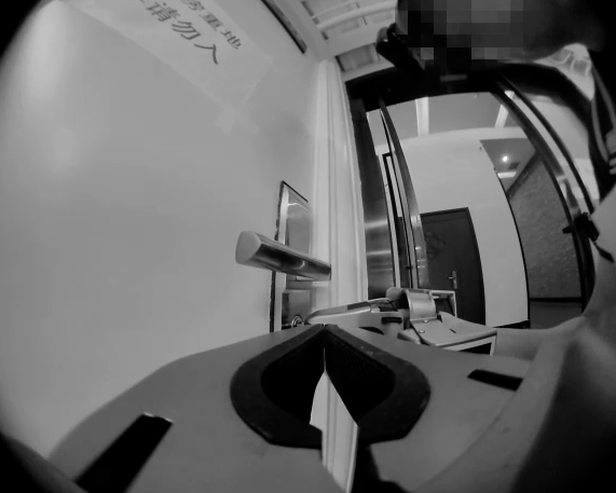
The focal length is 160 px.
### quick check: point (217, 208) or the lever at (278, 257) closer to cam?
lever at (278, 257)

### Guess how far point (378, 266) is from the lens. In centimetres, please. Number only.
60.6

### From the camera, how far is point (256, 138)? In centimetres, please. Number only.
19.3

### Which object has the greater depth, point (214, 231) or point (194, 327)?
point (214, 231)

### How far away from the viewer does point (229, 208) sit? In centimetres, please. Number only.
15.7

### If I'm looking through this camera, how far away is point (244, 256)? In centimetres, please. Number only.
9.8

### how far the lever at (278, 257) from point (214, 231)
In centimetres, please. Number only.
7.9

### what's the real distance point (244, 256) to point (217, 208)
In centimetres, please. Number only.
8.1

